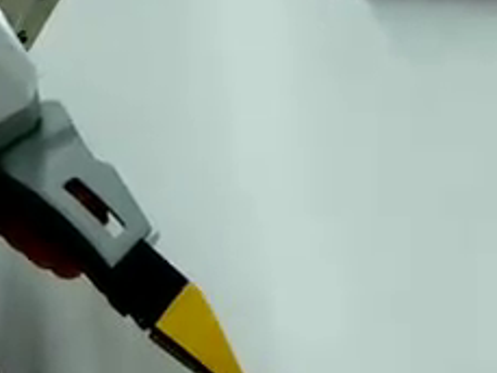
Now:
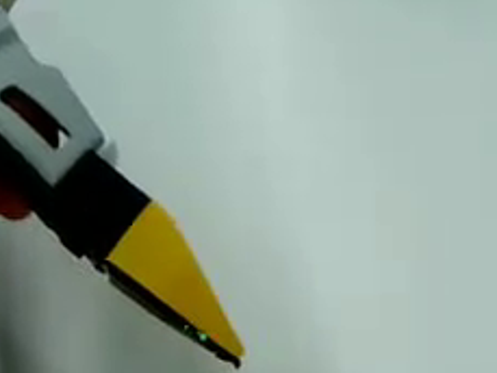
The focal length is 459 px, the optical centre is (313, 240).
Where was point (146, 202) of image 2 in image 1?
[185, 283]
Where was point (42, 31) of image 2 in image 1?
[62, 76]
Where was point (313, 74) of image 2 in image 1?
[308, 148]
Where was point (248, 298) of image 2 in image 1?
[247, 342]
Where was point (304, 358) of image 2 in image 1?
out of view
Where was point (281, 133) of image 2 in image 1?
[278, 201]
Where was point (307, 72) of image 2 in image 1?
[302, 145]
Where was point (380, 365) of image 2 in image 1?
out of view
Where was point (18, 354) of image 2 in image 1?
out of view
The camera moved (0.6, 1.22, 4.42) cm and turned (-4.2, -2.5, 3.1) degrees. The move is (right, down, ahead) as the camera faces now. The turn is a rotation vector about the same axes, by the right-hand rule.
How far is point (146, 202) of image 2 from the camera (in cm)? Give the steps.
In image 1: (185, 283)
Lens distortion: too large to triangulate
Depth ≈ 11.4 cm
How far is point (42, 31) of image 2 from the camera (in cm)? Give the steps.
In image 1: (62, 76)
Lens distortion: too large to triangulate
Depth ≈ 29.6 cm
